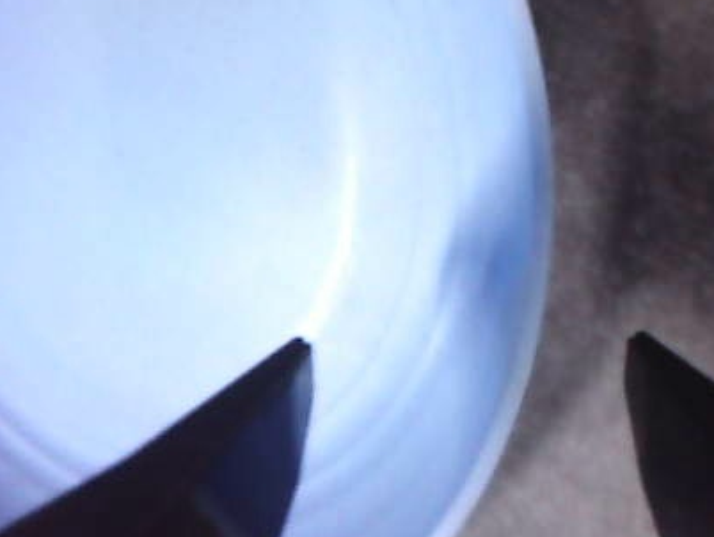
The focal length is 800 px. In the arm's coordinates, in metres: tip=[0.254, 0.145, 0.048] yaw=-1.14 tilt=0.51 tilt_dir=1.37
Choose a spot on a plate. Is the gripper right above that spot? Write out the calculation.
Plate: at (150, 100)
Spot straight below the gripper: (480, 354)
Gap right in the image ≈ -0.076 m
Gap up in the image ≈ 0.039 m
Image right, in the arm's axes = (cos(yaw), sin(yaw)) = (cos(-1.14), sin(-1.14)) = (0.418, -0.909)
Image up, in the arm's axes = (-sin(yaw), cos(yaw)) = (0.909, 0.418)
Move = gap right · image right + gap up · image up = -0.076 · (0.418, -0.909) + 0.039 · (0.909, 0.418) = (0.004, 0.085) m
New position = tip + move = (0.254, 0.145) + (0.004, 0.085) = (0.258, 0.230) m
Length of the move = √(0.004² + 0.085²) = 0.085 m
Lined up (within 0.02 m)? 0.085 ≥ 0.02, so no
